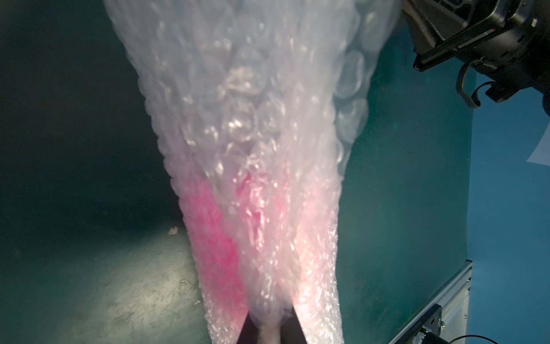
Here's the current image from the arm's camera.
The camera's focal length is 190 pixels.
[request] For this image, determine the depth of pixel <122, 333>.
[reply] 12.6 centimetres
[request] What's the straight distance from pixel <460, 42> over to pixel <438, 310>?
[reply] 46.9 centimetres
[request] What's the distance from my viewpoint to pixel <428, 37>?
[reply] 19.0 centimetres
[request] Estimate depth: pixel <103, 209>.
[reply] 11.6 centimetres
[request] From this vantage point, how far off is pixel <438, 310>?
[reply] 39.8 centimetres
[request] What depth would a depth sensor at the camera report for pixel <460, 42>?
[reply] 17.4 centimetres
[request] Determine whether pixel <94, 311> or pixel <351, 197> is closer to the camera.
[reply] pixel <94, 311>
